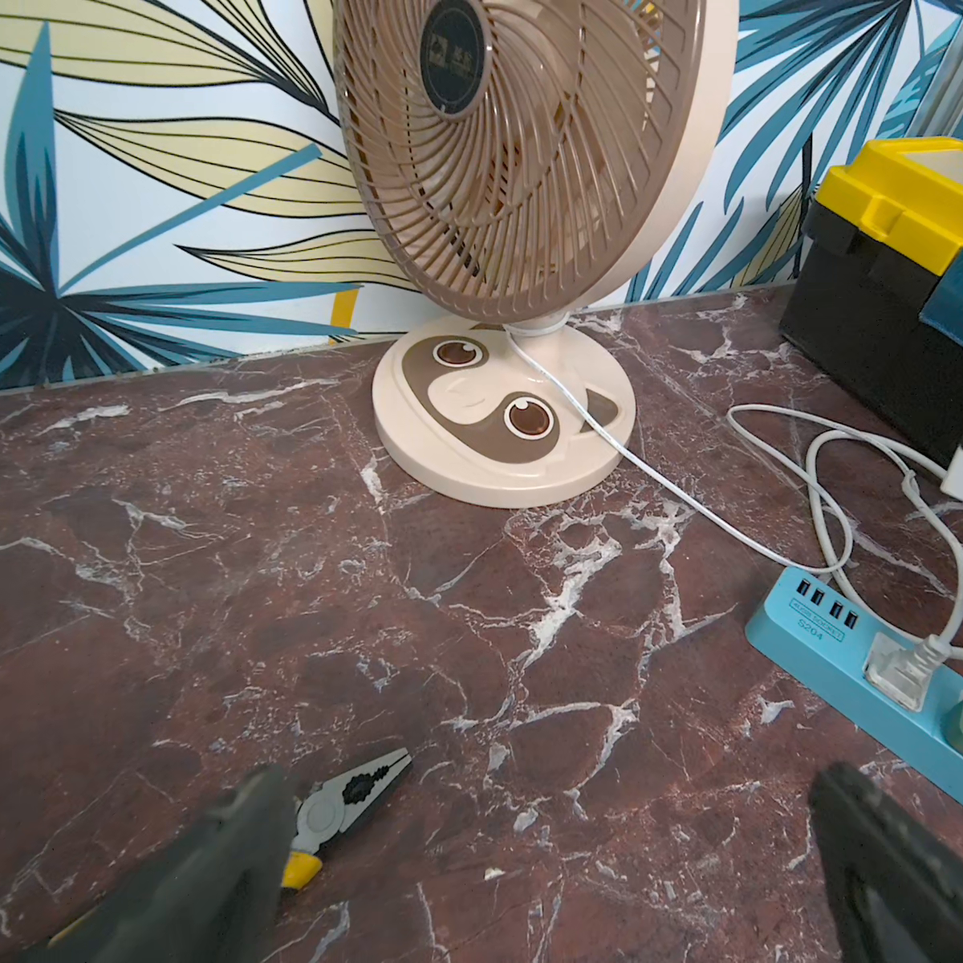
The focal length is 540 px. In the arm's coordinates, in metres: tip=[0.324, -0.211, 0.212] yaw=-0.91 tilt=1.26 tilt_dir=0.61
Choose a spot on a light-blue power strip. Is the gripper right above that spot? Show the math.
Light-blue power strip: at (810, 630)
Spot straight below the gripper: (482, 944)
Error right in the image ≈ 0.182 m
Error up in the image ≈ 0.137 m
Image right, in the arm's axes = (cos(yaw), sin(yaw)) = (cos(-0.91), sin(-0.91)) = (0.614, -0.790)
Image up, in the arm's axes = (-sin(yaw), cos(yaw)) = (0.790, 0.614)
Move = error right × image right + error up × image up = 0.182 × (0.614, -0.790) + 0.137 × (0.790, 0.614) = (0.220, -0.060) m
Goal = tip + move = (0.324, -0.211) + (0.220, -0.060) = (0.544, -0.271) m
Distance to move = √(0.220² + (-0.060)²) = 0.228 m
Lined up (within 0.02 m)? 0.228 ≥ 0.02, so no
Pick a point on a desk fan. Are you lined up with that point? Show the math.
Desk fan: at (532, 118)
Spot straight below the gripper: (482, 944)
Error right in the image ≈ -0.014 m (measured in the arm's xy plane; from this camera angle, the point appears right of the landing spot)
Error up in the image ≈ 0.254 m
Image right, in the arm's axes = (cos(yaw), sin(yaw)) = (cos(-0.91), sin(-0.91)) = (0.614, -0.790)
Image up, in the arm's axes = (-sin(yaw), cos(yaw)) = (0.790, 0.614)
Move = error right × image right + error up × image up = -0.014 × (0.614, -0.790) + 0.254 × (0.790, 0.614) = (0.192, 0.167) m
Goal = tip + move = (0.324, -0.211) + (0.192, 0.167) = (0.516, -0.044) m
Distance to move = √(0.192² + 0.167²) = 0.254 m
Lined up (within 0.02 m)? 0.254 ≥ 0.02, so no
